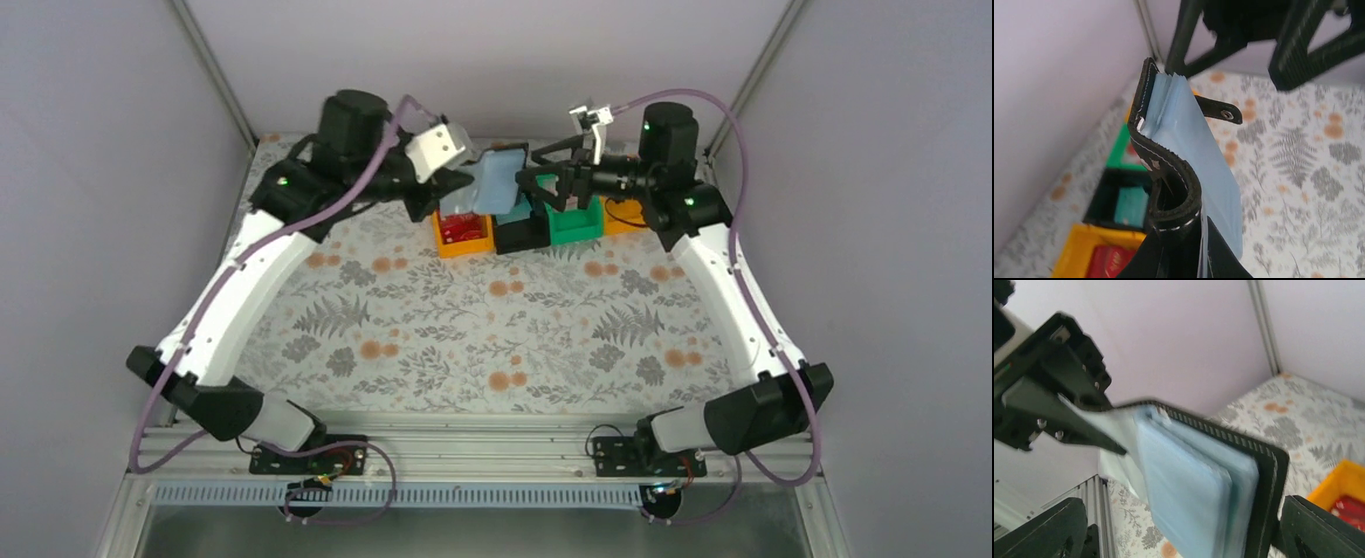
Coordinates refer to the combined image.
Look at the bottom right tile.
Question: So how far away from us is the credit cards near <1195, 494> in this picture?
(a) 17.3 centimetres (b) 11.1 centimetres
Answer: (b) 11.1 centimetres

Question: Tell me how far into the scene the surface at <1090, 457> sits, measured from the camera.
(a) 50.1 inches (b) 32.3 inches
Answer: (b) 32.3 inches

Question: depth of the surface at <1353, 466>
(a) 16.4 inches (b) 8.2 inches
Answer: (a) 16.4 inches

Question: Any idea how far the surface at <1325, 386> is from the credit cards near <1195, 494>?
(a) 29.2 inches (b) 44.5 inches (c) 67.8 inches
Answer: (a) 29.2 inches

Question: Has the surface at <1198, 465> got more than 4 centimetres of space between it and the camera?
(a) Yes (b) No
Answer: (a) Yes

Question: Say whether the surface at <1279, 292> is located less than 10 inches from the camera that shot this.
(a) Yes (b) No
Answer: (b) No

